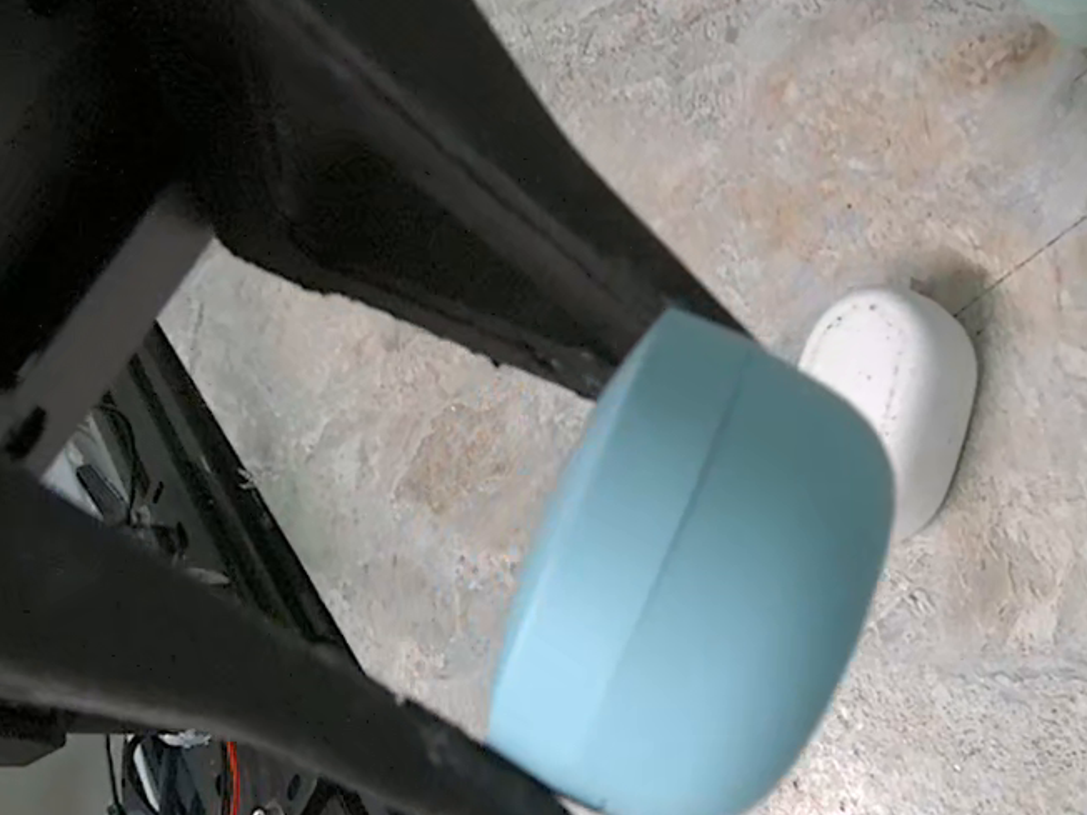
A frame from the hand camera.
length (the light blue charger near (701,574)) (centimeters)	3.8
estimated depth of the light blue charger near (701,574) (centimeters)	8.6
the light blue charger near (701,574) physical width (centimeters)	2.6
